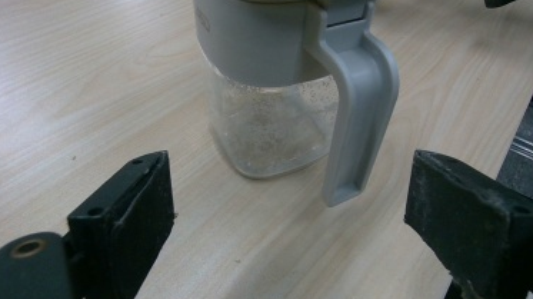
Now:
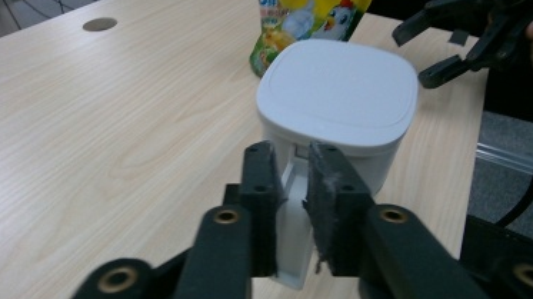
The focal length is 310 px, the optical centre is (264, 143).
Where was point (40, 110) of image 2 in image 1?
[79, 4]
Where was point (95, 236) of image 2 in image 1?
[113, 106]
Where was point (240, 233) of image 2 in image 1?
on the gripper
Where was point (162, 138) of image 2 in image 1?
[192, 38]
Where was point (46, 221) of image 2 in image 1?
[70, 88]
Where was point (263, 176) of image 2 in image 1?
on the gripper
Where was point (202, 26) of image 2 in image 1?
out of view
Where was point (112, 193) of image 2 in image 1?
[135, 75]
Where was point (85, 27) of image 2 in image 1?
out of view
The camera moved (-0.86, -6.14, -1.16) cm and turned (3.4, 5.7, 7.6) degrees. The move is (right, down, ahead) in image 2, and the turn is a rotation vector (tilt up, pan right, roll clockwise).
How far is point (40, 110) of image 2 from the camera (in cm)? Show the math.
Same point in image 1: (79, 4)
Lens distortion: small
With the camera's turn undone = (79, 4) rotated by (-3.4, -5.7, -7.6) degrees = (23, 45)
Shift in y = 45 - 110 = -65 px
Pixels from centre = 45 - 143 = -98 px
Depth = (focal length × move down - pixels from centre × move ahead) / shift = (310 × (-6.14) - (-98) × (-1.16)) / (-65) = (-1903.4 - 113.68) / (-65) = -2017.08 / (-65) = 31.0 cm
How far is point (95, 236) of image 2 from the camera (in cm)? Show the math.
Same point in image 1: (113, 106)
Lens distortion: small
With the camera's turn undone = (113, 106) rotated by (-3.4, -5.7, -7.6) degrees = (71, 146)
Shift in y = 146 - 236 = -90 px
Pixels from centre = 146 - 143 = 3 px
Depth = (focal length × move down - pixels from centre × move ahead) / shift = (310 × (-6.14) - 3 × (-1.16)) / (-90) = (-1903.4 - (-3.48)) / (-90) = -1899.92 / (-90) = 21.1 cm
